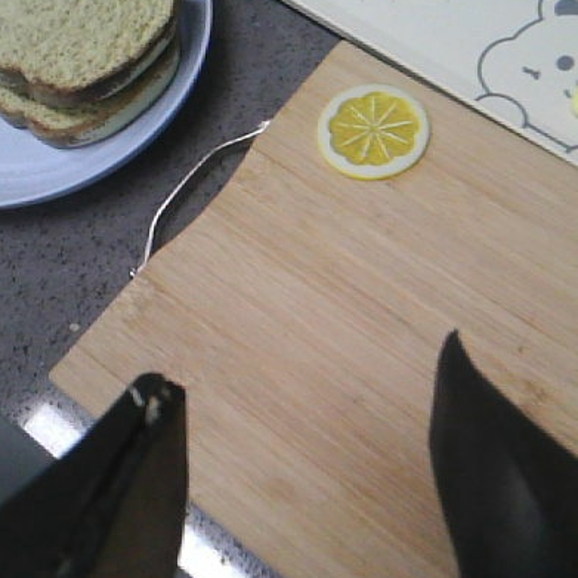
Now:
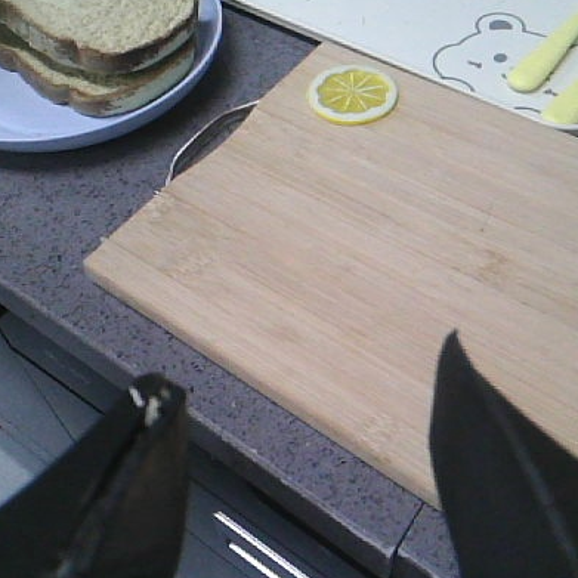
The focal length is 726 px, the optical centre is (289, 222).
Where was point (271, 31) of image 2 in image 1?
[275, 9]
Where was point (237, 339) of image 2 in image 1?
[225, 495]
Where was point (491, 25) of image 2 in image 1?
[558, 8]
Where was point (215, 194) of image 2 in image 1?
[201, 280]
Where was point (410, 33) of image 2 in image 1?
[450, 17]
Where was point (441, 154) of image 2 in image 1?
[477, 229]
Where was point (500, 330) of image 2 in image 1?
hidden
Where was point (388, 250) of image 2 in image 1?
[404, 374]
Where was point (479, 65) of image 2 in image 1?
[537, 75]
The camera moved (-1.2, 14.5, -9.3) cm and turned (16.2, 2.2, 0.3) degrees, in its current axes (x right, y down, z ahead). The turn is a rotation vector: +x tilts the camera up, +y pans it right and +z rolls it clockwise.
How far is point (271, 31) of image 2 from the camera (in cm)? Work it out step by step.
Match in image 1: (275, 9)
Lens distortion: small
Without the rotation = (275, 9) rotated by (-16.2, -2.2, -0.3) degrees = (247, 220)
Parallax in y = 220 − 31 = 189 px
Pixels from centre = 220 − 222 = -2 px
Depth = (focal length × move down − pixels from centre × move ahead) / parallax = (726 × 14.5 − (-2) × (-9.3)) / 189 = (10527 − 18.6) / 189 = 10508.4 / 189 = 55.6 cm
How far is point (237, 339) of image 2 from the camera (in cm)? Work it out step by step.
Match in image 1: (225, 495)
Lens distortion: small
Without the rotation = (225, 495) rotated by (-16.2, -2.2, -0.3) degrees = (186, 768)
Parallax in y = 768 − 339 = 429 px
Pixels from centre = 768 − 222 = 546 px
Depth = (focal length × move down − pixels from centre × move ahead) / parallax = (726 × 14.5 − 546 × (-9.3)) / 429 = (10527 − (-5077.8)) / 429 = 15604.8 / 429 = 36.4 cm
